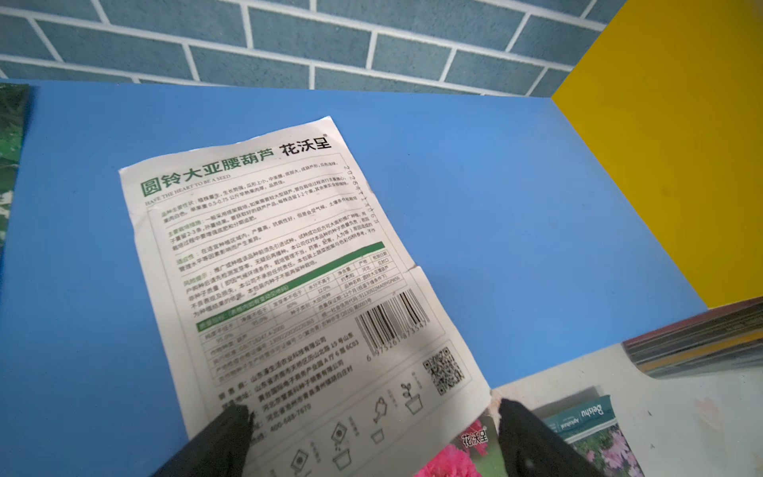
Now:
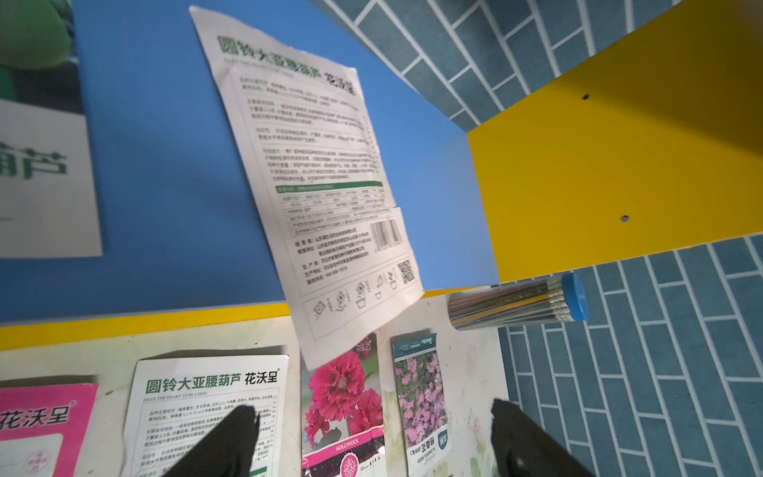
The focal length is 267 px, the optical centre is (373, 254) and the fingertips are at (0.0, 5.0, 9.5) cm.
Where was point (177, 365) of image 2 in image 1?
out of view
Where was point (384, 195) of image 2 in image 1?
[385, 260]
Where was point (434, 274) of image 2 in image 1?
[521, 348]
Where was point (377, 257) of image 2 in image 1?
[373, 367]
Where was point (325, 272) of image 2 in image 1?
[269, 426]
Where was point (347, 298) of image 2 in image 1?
[314, 457]
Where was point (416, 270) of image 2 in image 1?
[469, 359]
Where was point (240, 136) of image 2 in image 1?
[154, 281]
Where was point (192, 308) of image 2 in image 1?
out of view
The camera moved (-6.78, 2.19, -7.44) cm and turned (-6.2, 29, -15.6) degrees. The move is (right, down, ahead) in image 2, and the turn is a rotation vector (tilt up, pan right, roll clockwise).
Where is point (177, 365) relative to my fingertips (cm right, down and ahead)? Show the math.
Match in image 1: out of view, so can't triangulate
Estimated depth ≈ 20.4 cm
Right of the camera ≈ -14.9 cm
Down from the camera ≈ 7.8 cm
From the fingertips = (right, down, depth) − fingertips = (-14.9, 7.8, 20.4) − (0.0, 5.0, 9.5) = (-14.9, 2.8, 10.9) cm
Between the fingers? no
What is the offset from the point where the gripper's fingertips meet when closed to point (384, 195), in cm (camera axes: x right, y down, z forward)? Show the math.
Match in image 1: (385, 260)
Lens distortion: small
Without the rotation = (385, 260) rotated by (6.2, -29, 15.6) degrees = (244, 213)
Parallax in x = 244 − 384 = -140 px
Pixels from centre = 244 − 373 = -129 px
Depth = (focal length × move right − pixels from centre × move ahead) / parallax = (267 × (-6.78) − (-129) × (-7.44)) / (-140) = (-1810.26 − 959.76) / (-140) = -2770.02 / (-140) = 19.8 cm
Right of the camera ≈ 0.8 cm
Down from the camera ≈ -4.1 cm
From the fingertips = (right, down, depth) − fingertips = (0.8, -4.1, 19.8) − (0.0, 5.0, 9.5) = (0.8, -9.1, 10.3) cm
Between the fingers? no
